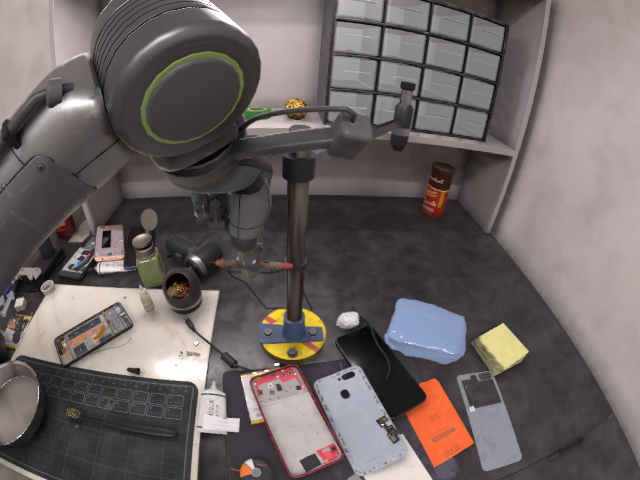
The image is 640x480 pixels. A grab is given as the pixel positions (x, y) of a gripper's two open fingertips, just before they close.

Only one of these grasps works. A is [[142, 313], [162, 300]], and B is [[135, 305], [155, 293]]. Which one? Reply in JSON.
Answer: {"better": "B", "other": "misses"}

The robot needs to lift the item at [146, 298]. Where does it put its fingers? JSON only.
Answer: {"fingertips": [[134, 305], [158, 293]]}

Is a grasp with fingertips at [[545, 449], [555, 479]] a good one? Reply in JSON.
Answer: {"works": false, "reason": "slips"}

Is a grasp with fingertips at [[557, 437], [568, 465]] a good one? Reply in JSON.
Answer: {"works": true}

